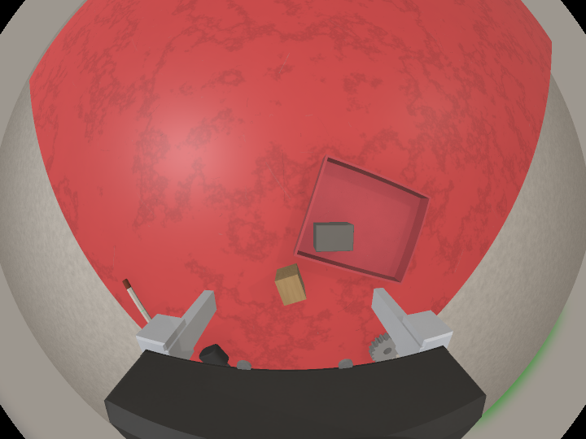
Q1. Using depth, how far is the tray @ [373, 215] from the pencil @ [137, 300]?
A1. distance from the tray @ [373, 215] to the pencil @ [137, 300] is roughly 339 mm

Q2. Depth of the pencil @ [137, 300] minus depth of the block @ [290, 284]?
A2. Along the depth axis, the pencil @ [137, 300] lies beyond the block @ [290, 284] by 34 mm.

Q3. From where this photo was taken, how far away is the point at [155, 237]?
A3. Looking through the camera, the point at [155, 237] is about 238 mm away.

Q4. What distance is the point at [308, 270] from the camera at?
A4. From where the picture was taken, the point at [308, 270] is about 243 mm away.

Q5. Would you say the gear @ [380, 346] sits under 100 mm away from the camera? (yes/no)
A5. no

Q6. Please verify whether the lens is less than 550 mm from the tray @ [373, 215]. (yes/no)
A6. yes

